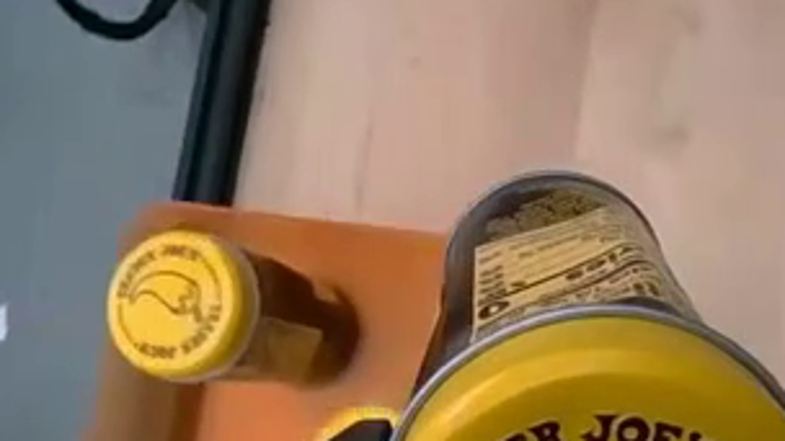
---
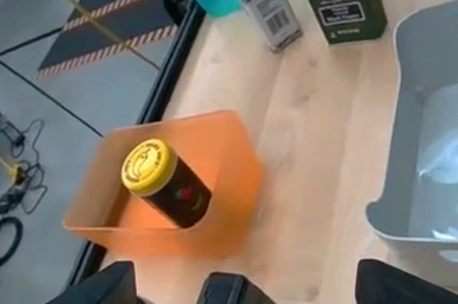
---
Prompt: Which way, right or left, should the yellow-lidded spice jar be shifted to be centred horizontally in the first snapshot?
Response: right

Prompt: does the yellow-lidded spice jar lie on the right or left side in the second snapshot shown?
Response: left

